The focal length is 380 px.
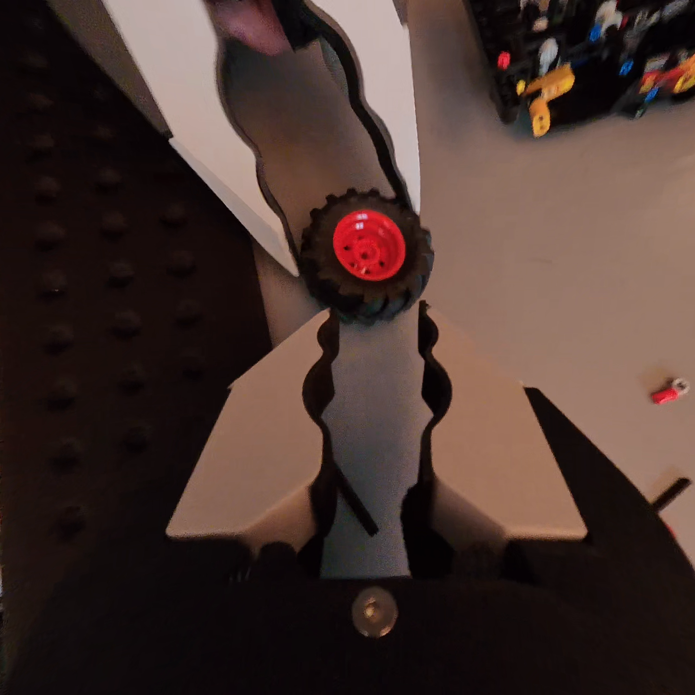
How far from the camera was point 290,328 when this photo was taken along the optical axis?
176 mm

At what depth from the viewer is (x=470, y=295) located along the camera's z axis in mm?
180

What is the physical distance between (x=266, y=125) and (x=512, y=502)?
20.9 centimetres

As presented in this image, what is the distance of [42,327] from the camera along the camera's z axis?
154 millimetres

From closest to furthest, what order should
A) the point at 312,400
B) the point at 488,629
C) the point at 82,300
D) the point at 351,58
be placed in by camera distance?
the point at 488,629 < the point at 312,400 < the point at 351,58 < the point at 82,300

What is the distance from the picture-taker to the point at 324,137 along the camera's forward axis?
20.1 centimetres

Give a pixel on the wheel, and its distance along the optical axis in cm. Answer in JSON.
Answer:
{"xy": [367, 249], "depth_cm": 16.1}

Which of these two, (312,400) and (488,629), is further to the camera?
(312,400)

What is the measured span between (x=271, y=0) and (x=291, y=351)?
0.14 meters

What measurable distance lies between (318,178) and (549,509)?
0.18 m

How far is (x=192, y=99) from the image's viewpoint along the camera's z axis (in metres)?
0.13

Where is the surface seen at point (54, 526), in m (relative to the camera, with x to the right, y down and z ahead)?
(-0.098, 0.060, 0.137)

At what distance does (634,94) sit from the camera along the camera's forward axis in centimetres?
17.6

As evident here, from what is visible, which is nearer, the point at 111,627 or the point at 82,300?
the point at 111,627

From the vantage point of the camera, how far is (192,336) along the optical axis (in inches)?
6.07

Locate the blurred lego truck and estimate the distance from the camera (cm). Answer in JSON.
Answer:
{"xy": [652, 21], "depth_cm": 15.0}

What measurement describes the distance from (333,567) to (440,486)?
105mm

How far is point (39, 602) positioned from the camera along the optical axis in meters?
0.13

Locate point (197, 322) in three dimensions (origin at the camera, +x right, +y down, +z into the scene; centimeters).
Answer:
(-5.8, -1.0, 15.6)
